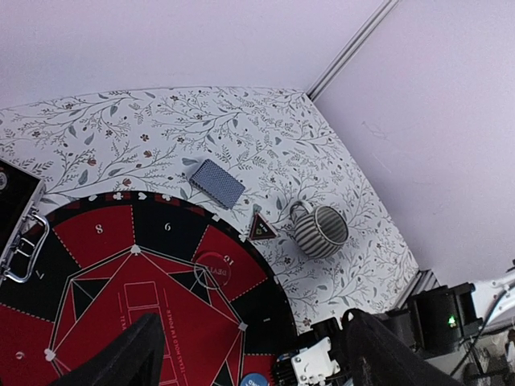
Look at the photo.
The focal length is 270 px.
TCP lateral offset to the cup (inches) = right 4.5
the cup distance along gripper axis (inches) = 13.1
